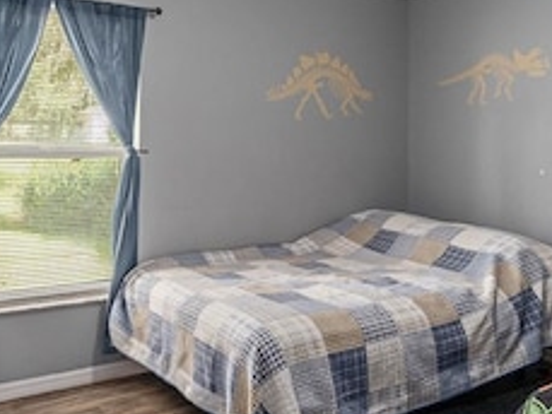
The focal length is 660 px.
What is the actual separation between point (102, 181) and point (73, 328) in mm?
809

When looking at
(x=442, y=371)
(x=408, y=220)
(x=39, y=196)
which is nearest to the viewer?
(x=442, y=371)

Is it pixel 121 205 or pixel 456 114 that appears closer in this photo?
pixel 121 205

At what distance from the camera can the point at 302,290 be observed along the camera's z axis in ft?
10.6

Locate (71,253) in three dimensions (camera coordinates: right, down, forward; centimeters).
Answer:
(-111, 24, 371)

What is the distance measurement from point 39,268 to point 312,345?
1.70 meters

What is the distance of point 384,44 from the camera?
4.78m

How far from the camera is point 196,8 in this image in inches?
155

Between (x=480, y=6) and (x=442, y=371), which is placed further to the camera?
(x=480, y=6)

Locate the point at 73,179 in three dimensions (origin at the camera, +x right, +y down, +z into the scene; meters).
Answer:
(-1.11, -0.17, 3.70)

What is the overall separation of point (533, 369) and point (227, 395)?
6.53 ft

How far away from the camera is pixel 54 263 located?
366cm

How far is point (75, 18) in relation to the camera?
11.6ft

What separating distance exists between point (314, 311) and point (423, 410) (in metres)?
0.88

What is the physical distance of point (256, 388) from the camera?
254 cm

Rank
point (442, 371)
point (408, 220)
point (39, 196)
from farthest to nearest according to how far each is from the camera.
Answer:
point (408, 220) → point (39, 196) → point (442, 371)

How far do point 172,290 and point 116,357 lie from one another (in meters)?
0.78

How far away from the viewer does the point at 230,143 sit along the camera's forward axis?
13.6 ft

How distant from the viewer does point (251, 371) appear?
2.56m

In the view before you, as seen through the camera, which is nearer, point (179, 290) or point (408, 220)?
point (179, 290)

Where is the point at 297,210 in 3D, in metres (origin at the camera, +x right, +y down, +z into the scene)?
(0.16, 0.01, 4.48)

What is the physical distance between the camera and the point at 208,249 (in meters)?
4.10

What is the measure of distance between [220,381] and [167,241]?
4.34 ft
